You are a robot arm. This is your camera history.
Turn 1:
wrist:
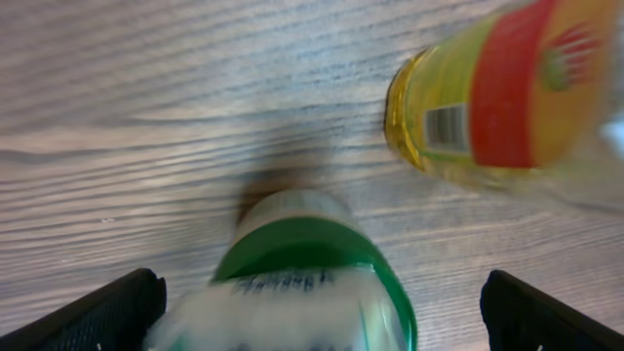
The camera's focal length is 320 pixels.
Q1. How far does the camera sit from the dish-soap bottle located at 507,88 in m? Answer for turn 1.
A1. 0.077

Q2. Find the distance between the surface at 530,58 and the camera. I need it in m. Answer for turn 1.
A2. 0.071

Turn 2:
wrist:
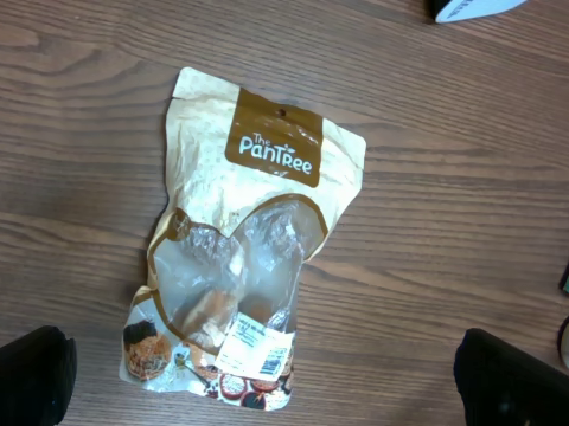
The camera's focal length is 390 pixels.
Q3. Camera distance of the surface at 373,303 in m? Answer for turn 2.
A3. 0.331

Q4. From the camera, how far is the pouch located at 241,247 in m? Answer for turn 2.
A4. 0.258

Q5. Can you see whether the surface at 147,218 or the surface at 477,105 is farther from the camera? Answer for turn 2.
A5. surface at 477,105

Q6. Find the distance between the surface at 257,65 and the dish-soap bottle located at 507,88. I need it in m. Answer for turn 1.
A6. 0.117

